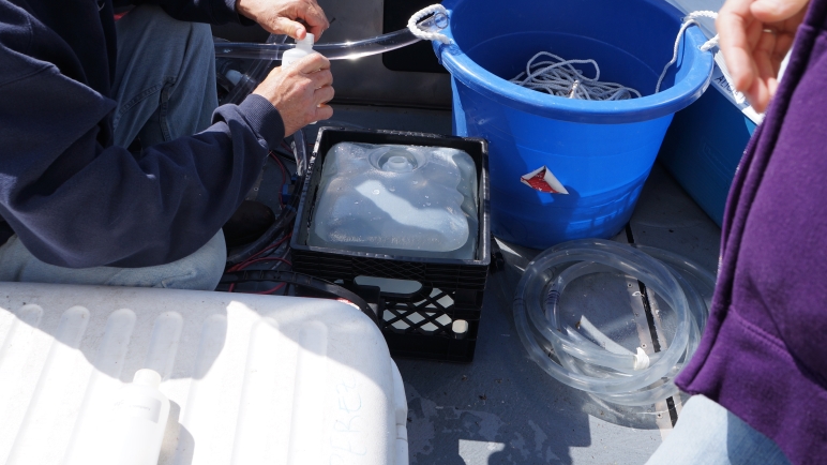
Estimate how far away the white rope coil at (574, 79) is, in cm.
177.0
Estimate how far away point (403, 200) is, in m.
1.339
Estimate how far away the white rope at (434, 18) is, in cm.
152.1
